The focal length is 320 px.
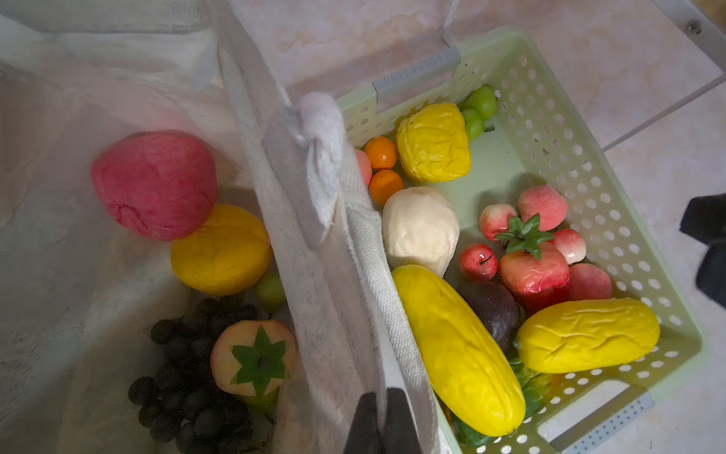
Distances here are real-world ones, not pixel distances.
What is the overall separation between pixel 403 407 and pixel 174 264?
0.727 ft

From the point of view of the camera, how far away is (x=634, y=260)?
0.830 feet

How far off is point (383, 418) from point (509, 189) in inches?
11.80

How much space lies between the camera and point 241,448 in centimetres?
23.6

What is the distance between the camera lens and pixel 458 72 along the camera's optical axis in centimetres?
28.3

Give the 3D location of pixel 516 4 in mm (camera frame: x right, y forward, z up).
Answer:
(185, 374, 250)

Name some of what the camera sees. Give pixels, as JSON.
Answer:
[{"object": "grocery bag", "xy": [43, 281]}]

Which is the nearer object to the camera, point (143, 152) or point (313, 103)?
point (313, 103)

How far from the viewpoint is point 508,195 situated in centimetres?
32.4

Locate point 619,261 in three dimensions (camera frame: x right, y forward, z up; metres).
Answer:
(0.226, 0.266, -0.028)

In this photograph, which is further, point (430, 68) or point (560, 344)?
point (430, 68)

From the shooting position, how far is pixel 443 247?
0.832 feet

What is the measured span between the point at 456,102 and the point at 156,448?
0.390 m

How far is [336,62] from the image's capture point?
0.352 metres

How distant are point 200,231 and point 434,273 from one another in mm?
178

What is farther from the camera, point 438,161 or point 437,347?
point 438,161

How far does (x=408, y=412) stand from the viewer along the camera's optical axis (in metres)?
0.079

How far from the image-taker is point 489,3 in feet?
1.223
